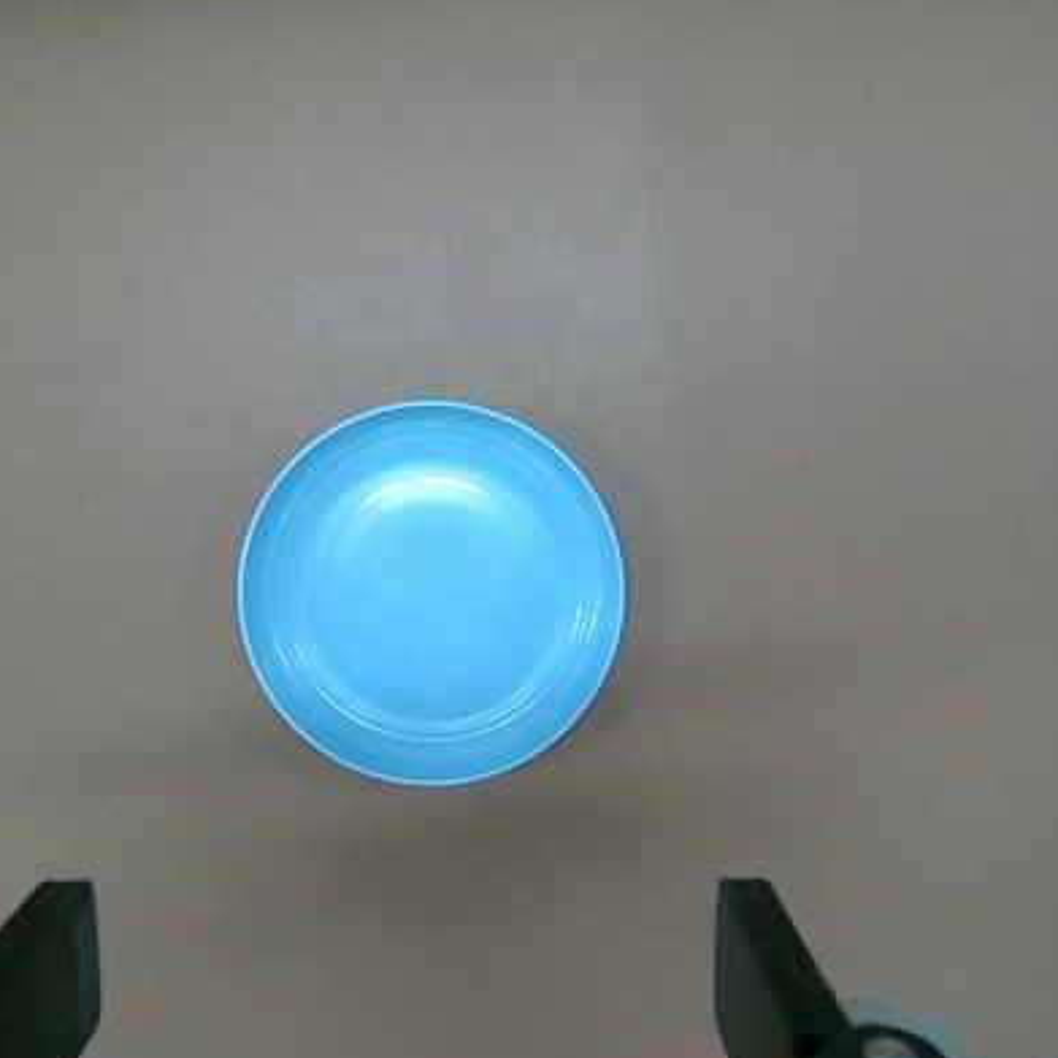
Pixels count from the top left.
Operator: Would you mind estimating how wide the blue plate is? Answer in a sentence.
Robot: Edge to edge, the blue plate spans 0.198 m.
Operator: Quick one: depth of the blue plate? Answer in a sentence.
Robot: The blue plate is at a depth of 0.554 m.
